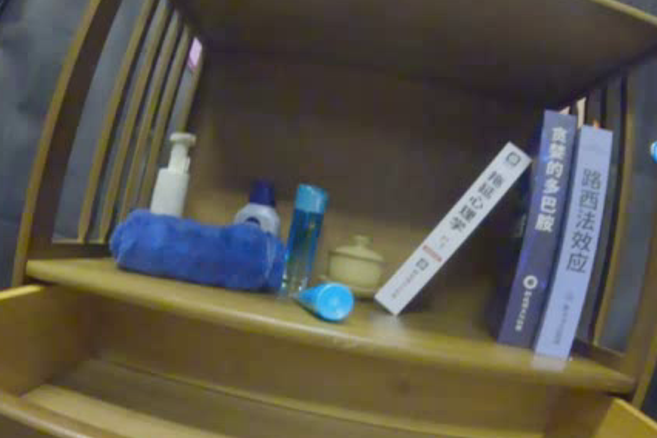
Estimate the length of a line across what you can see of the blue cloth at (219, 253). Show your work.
Actual size ≈ 17.1 cm
Edge pixels: (110, 239), (284, 262)
Size in the image = √((284 - 110)² + (262 - 239)²) = 176 px
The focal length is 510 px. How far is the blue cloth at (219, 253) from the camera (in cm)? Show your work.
Distance = focal length × actual size / size in the image = 510 × 17.1 / 176 = 49.6 cm
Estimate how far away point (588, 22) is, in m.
0.40
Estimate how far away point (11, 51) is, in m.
0.64
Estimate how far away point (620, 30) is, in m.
0.39
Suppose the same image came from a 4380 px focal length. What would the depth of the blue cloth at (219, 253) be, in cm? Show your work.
Distance = focal length × actual size / size in the image = 4380 × 17.1 / 176 = 425.6 cm
